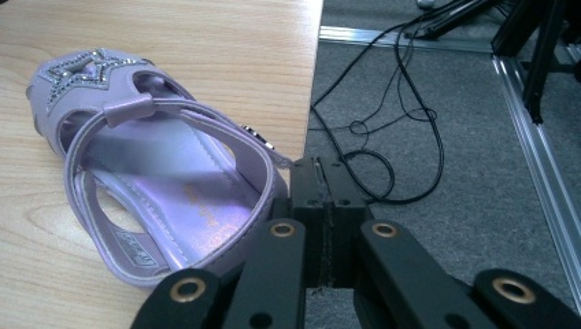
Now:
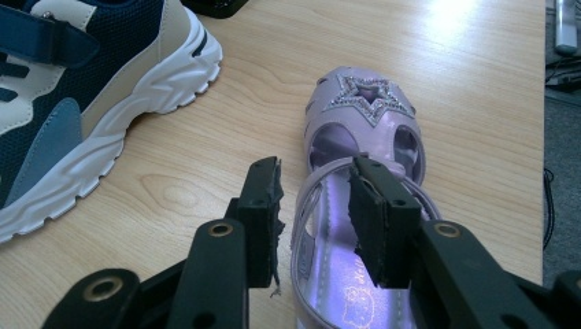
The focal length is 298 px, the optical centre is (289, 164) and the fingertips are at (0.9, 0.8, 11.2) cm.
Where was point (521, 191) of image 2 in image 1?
[290, 107]
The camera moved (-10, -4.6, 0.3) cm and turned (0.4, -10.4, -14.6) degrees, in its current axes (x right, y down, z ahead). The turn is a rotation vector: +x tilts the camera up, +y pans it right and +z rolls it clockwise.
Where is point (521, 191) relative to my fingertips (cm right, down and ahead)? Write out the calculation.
Match in image 1: (290, 107)
Lens distortion: small
Corrected for the turn = (290, 107) rotated by (-0.4, 10.4, 14.6) degrees = (359, 117)
Parallax in x = 359 - 521 = -162 px
Pixels from centre = 359 - 289 = 70 px
Depth = (focal length * move right - pixels from centre * move ahead) / parallax = (298 * (-10) - 70 * 0.3) / (-162) = (-2980 - 21) / (-162) = -3001 / (-162) = 18.5 cm
Right of the camera ~ 14.6 cm
Down from the camera ~ 1.7 cm
Offset = (right, down, depth) - fingertips = (14.6, 1.7, 18.5) - (0.9, 0.8, 11.2) = (13.7, 0.9, 7.3) cm
Between the fingers? no
